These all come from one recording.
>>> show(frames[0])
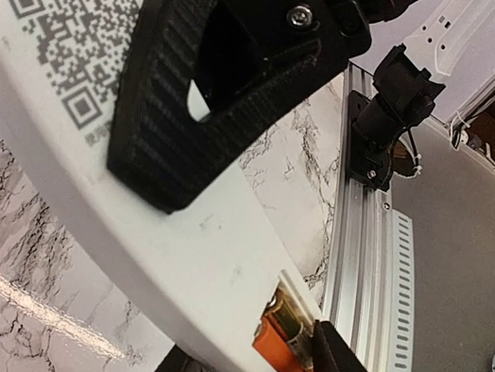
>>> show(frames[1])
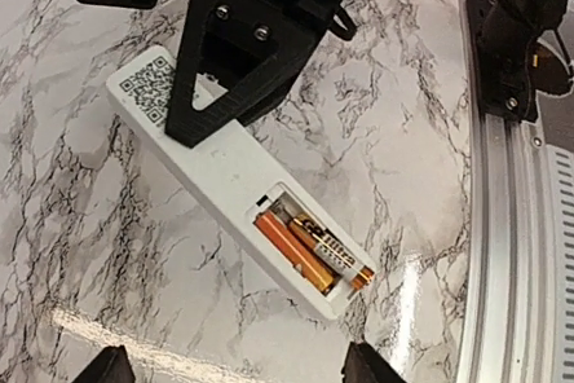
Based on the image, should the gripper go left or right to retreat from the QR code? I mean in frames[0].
right
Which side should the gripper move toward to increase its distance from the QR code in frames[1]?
right
